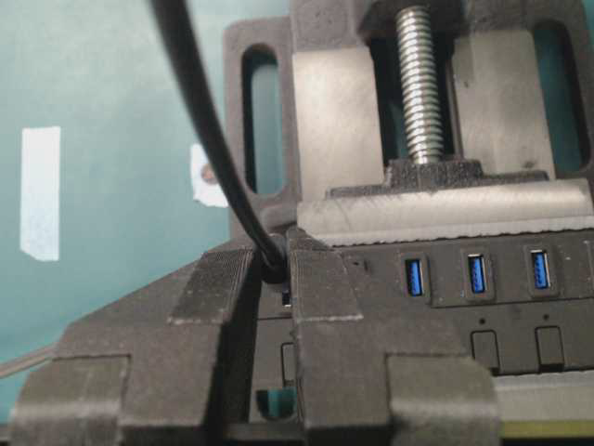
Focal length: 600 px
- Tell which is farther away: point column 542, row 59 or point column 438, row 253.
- Point column 542, row 59.
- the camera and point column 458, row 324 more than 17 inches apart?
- No.
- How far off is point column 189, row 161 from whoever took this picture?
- 10.8 inches.
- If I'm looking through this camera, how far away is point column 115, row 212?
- 10.7 inches.
